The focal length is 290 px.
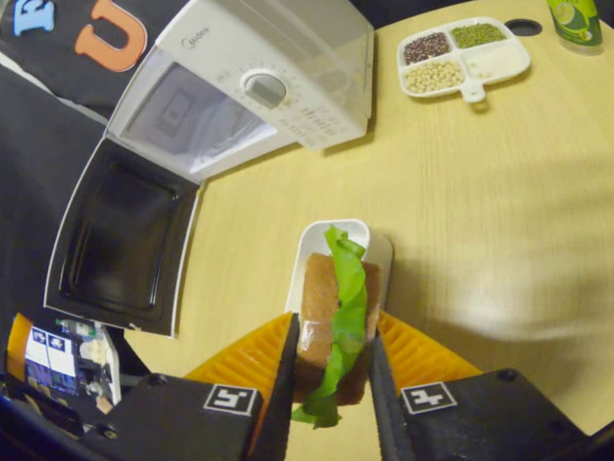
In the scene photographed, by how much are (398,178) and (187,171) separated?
0.424 metres

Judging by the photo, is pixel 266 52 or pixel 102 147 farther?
pixel 102 147

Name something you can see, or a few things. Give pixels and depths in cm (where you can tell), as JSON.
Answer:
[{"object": "oven", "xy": [257, 75], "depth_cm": 22.2}, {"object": "small white rectangular dish", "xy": [319, 242]}]

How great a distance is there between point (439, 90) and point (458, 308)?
0.250m

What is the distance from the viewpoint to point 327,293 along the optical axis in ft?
0.397

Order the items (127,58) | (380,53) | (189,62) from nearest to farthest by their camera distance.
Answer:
(189,62), (380,53), (127,58)

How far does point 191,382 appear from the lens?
71 millimetres

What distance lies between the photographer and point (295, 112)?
10.61 inches

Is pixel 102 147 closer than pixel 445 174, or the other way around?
pixel 445 174

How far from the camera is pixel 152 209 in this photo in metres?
0.476

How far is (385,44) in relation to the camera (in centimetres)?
33.7

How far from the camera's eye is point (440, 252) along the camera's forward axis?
0.212 metres

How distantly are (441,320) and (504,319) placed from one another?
52 mm

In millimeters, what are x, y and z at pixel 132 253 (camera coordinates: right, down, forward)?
(-328, 57, 452)

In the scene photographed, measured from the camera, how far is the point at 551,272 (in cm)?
14.3

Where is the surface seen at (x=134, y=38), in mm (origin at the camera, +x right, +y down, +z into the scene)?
(-540, -630, 516)

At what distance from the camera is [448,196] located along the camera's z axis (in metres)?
0.222

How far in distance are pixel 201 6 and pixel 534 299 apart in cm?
36.5
